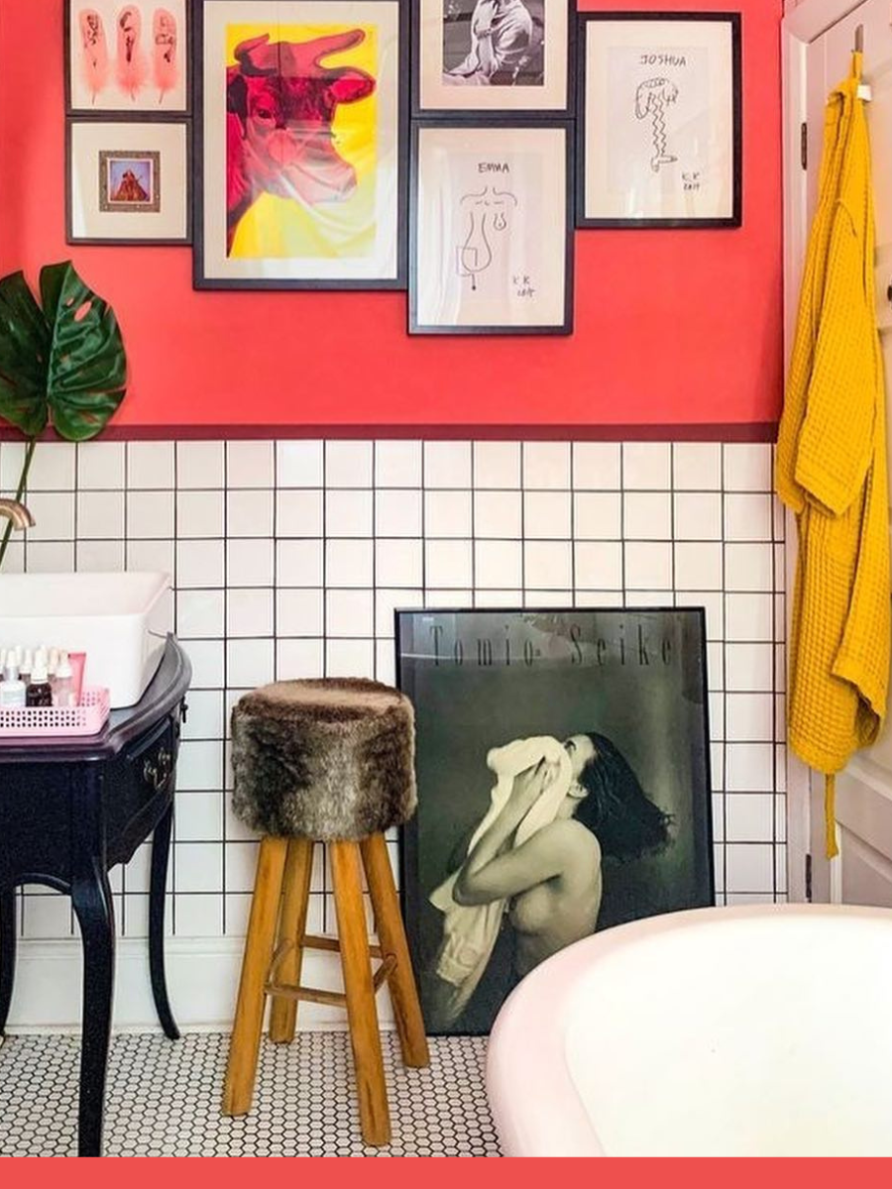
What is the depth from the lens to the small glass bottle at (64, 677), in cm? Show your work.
Edges: (62, 652), (65, 708)
Real size parallel to the image plane: about 8.3 cm
Apparent size = sqrt((65 - 62)^2 + (708 - 652)^2) = 56 px
Focal length: about 1150 px
Distance = focal length * real size / apparent size = 1150 * 8.3 / 56 = 170.4 cm
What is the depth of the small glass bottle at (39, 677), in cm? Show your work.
Edges: (39, 647), (39, 708)
Real size parallel to the image plane: about 8.7 cm
Apparent size = 708 - 647 = 61 px
Distance = focal length * real size / apparent size = 1150 * 8.7 / 61 = 164.0 cm
